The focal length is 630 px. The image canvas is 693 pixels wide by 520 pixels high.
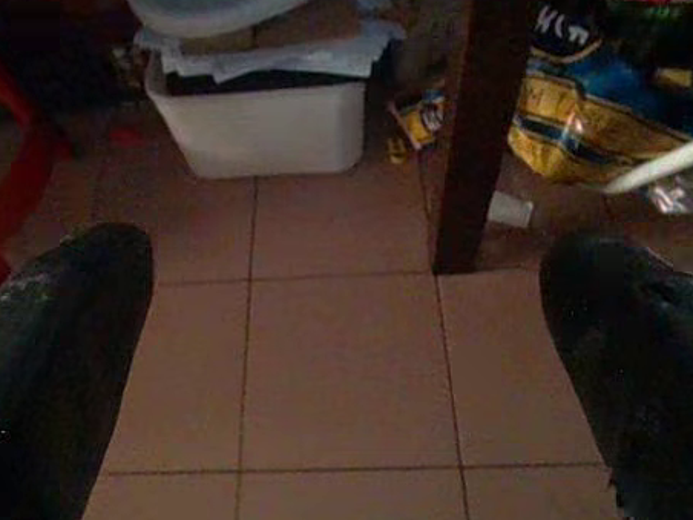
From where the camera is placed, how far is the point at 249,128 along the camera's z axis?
2.861 ft

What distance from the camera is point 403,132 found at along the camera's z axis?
39.25 inches

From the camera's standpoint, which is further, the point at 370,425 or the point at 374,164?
the point at 374,164

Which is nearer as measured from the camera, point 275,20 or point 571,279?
point 571,279

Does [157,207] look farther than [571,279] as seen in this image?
Yes

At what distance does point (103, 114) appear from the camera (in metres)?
1.047

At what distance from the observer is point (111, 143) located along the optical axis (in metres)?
1.018

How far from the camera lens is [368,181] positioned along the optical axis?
0.963 metres

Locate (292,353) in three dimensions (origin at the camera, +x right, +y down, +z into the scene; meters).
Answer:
(-0.075, 0.127, 0.852)

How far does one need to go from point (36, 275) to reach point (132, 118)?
105.2 centimetres

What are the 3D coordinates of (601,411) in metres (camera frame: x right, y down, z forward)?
(0.034, 0.020, 0.086)

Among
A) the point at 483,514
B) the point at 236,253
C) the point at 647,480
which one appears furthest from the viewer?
the point at 236,253

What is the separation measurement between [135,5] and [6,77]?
0.231m

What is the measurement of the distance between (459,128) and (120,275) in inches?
23.80

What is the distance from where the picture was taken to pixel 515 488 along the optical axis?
767 millimetres

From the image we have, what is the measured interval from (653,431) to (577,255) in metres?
0.028

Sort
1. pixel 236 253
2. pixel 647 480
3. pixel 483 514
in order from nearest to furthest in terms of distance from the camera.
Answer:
pixel 647 480, pixel 483 514, pixel 236 253

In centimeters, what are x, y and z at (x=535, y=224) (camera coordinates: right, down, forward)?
(27.7, -5.2, 92.7)

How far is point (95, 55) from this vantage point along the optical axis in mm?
993

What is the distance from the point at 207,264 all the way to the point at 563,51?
59.0 centimetres

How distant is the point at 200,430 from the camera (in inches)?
31.91

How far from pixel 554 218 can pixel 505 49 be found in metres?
0.419

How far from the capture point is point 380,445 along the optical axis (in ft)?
2.613
